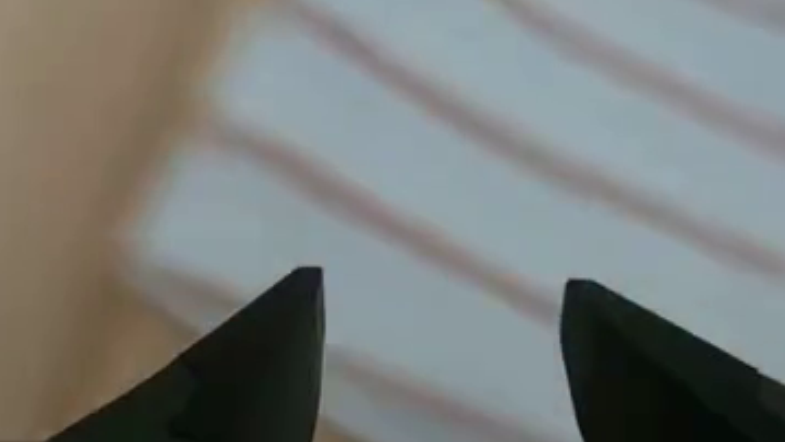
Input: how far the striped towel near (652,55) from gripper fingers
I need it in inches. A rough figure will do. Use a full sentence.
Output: Distance from the claw tips to the striped towel is estimated at 4 inches.
